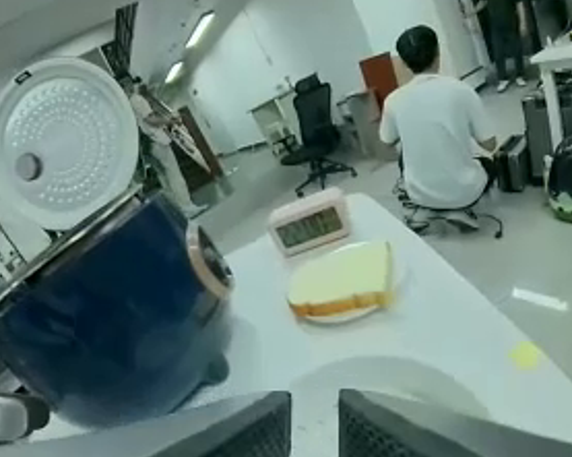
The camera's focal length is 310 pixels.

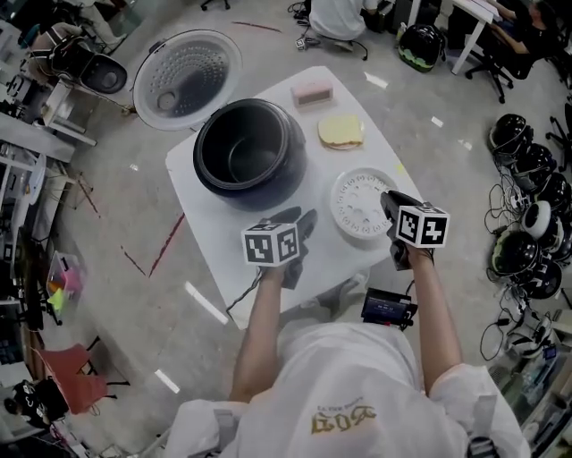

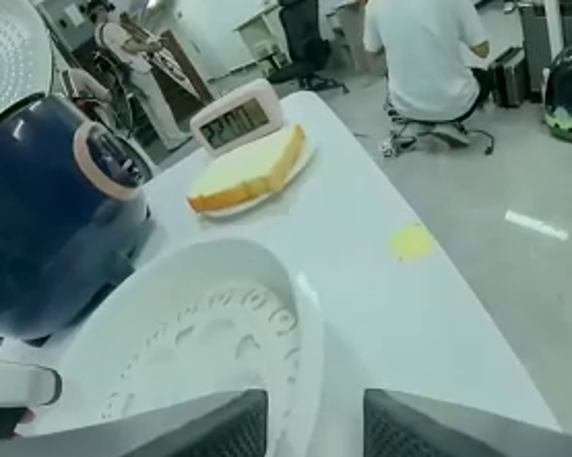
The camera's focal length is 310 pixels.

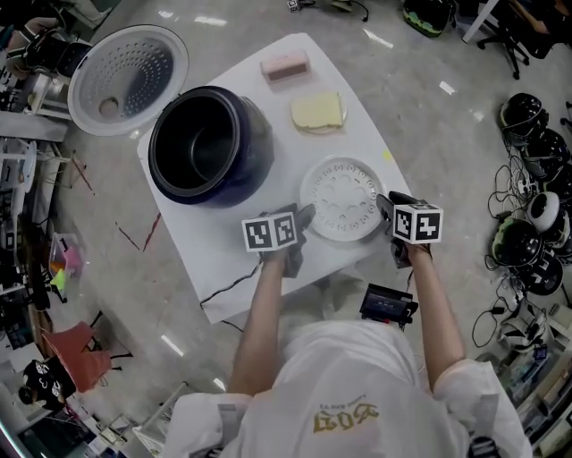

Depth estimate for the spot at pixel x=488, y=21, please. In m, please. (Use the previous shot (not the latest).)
2.573 m
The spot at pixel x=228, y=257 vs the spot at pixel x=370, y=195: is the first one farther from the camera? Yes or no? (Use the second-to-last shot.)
no
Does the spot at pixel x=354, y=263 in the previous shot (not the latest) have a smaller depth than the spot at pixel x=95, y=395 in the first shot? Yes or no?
yes
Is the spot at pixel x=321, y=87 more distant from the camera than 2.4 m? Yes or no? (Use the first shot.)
yes
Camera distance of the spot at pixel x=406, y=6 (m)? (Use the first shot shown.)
2.907 m
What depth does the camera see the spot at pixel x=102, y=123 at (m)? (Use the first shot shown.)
0.445 m
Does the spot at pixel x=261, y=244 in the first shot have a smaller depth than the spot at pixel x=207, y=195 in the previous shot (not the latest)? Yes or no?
no
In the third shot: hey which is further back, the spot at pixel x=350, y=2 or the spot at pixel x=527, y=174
the spot at pixel x=350, y=2
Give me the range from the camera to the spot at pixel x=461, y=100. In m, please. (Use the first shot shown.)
1.180 m
